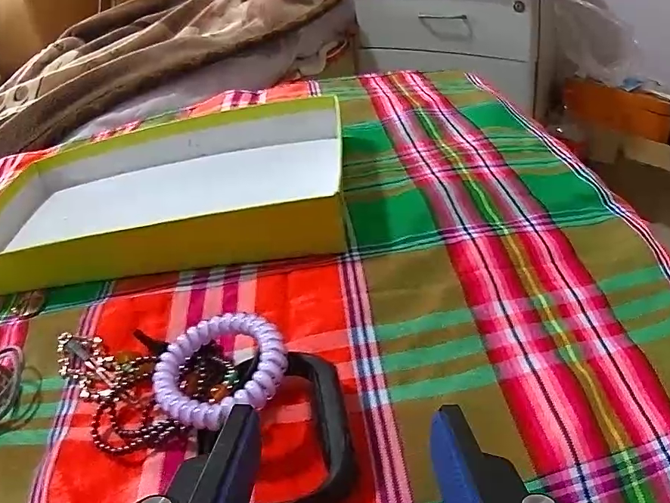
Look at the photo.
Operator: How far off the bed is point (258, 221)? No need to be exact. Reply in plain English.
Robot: Its height is 0.02 metres.
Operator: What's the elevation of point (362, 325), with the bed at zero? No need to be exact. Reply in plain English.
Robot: Its height is 0.00 metres.
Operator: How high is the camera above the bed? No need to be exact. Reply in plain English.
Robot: The camera is at 0.14 metres.
